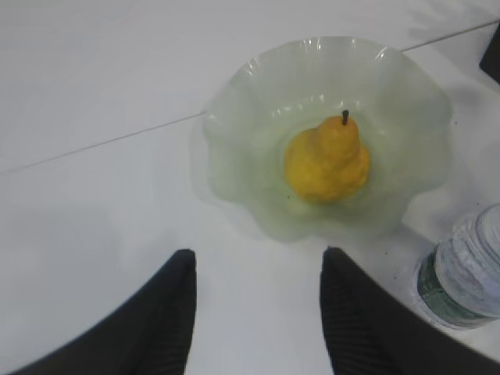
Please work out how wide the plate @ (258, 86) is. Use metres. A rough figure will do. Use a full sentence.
To fit around the plate @ (258, 86), the fingers should spread 0.21 m.
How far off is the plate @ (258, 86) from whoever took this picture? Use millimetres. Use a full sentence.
The depth of the plate @ (258, 86) is 401 mm.
